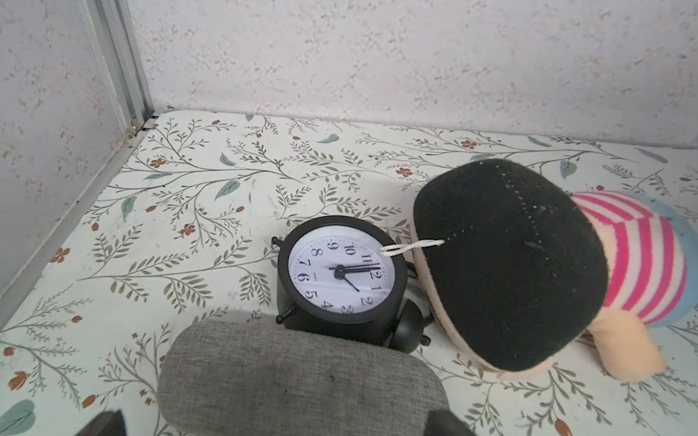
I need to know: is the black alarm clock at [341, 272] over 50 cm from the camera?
No
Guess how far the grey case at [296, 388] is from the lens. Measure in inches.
Close to 7.2 in.
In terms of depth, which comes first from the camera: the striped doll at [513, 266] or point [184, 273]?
It's the striped doll at [513, 266].
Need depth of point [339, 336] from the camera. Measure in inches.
It's about 8.4 in away.
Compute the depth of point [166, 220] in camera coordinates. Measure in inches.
11.7 in.
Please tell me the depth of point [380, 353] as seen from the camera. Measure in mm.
That's 205 mm.
